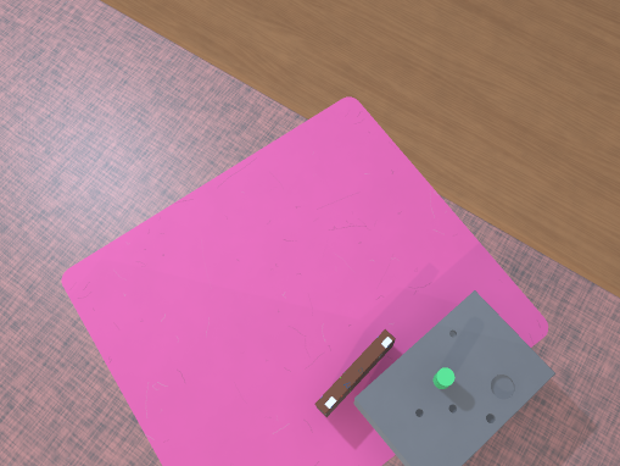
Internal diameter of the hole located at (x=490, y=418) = 0.009 meters
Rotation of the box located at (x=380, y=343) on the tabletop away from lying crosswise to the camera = 45°
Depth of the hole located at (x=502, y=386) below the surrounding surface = 0.004 meters
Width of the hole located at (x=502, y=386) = 0.023 meters
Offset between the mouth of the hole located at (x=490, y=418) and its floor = 0.006 meters
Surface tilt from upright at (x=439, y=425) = 90°
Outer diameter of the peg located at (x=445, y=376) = 0.017 meters
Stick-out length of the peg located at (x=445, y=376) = 0.027 meters
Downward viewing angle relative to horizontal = 69°
